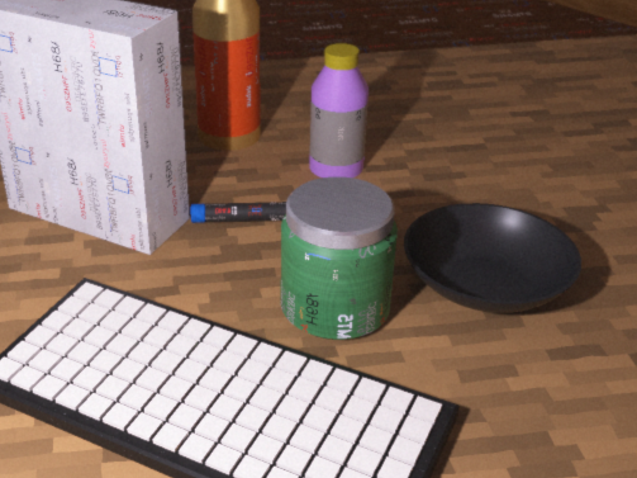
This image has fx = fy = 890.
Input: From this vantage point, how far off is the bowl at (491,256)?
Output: roughly 740 mm
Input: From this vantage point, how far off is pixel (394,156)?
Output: roughly 881 mm
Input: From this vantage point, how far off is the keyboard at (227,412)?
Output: roughly 567 mm
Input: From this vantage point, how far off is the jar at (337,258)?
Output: roughly 607 mm
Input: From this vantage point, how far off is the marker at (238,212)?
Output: roughly 767 mm
